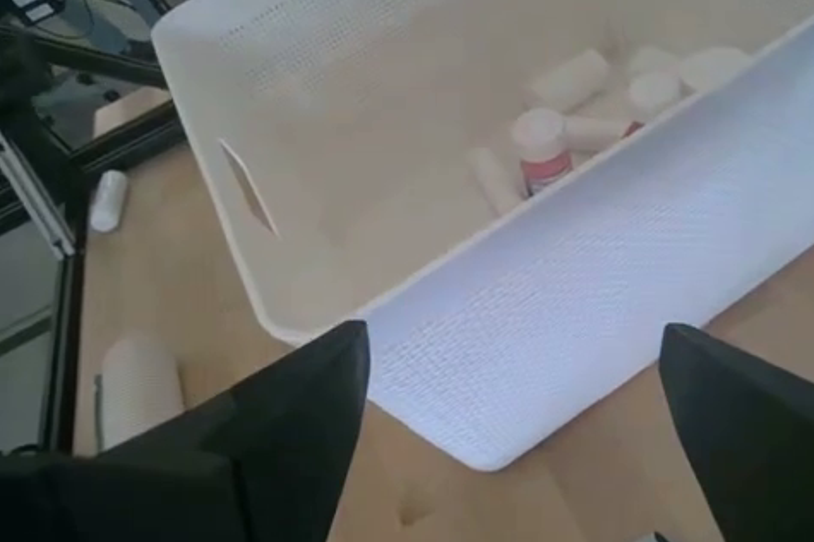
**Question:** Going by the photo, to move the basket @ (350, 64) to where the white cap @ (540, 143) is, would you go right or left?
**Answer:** right

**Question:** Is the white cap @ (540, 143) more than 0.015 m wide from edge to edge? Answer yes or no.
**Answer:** yes

